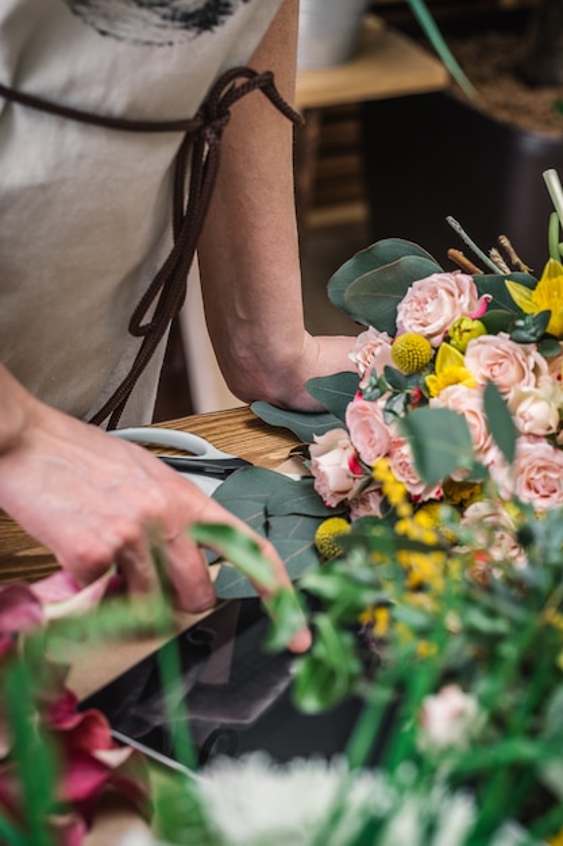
the white flower at 448,719 aperture needed (m): 0.028
camera proximity the white flower at 448,719 vs the pink rose at 505,362: white flower
longest side of the pink rose at 505,362 (m): 0.046
